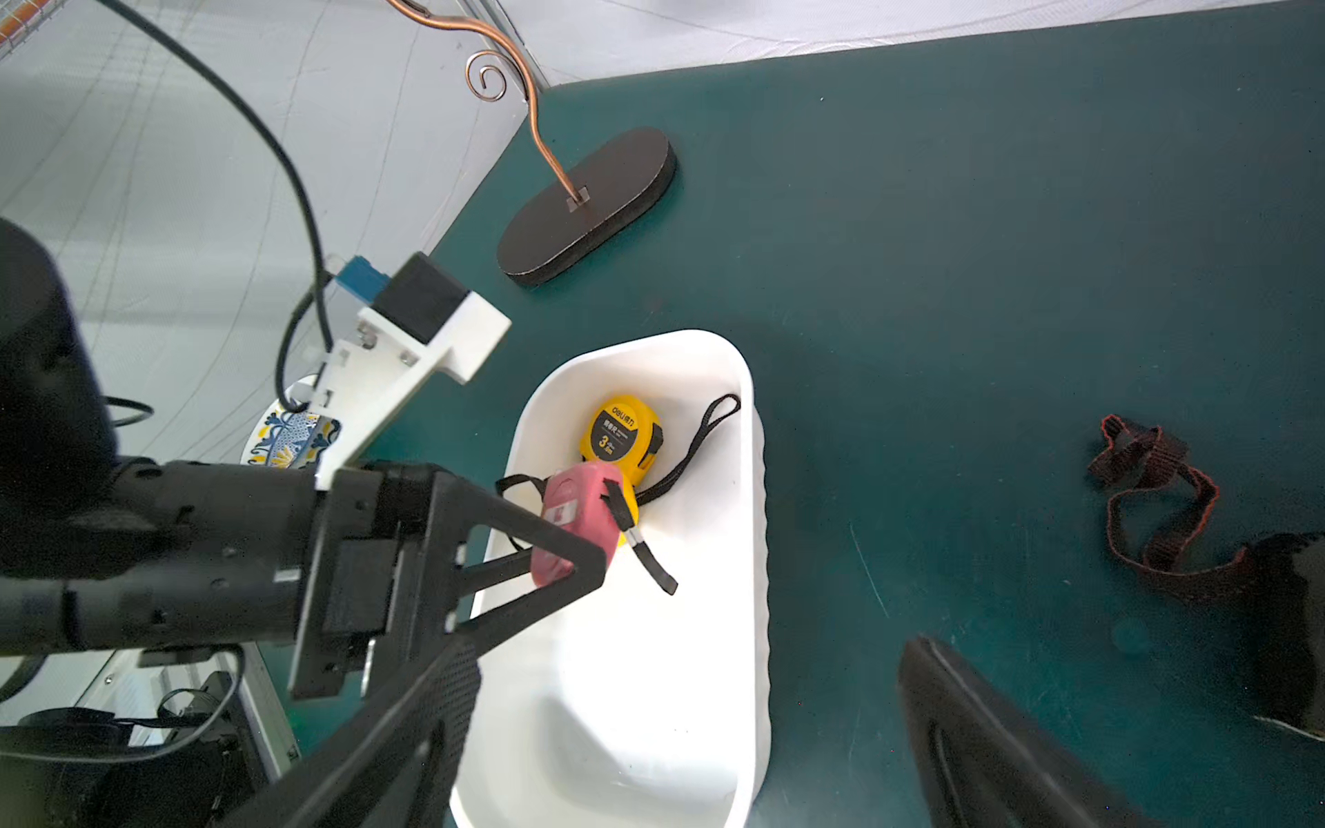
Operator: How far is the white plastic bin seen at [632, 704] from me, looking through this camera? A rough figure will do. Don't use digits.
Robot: two hundred sixty-nine millimetres
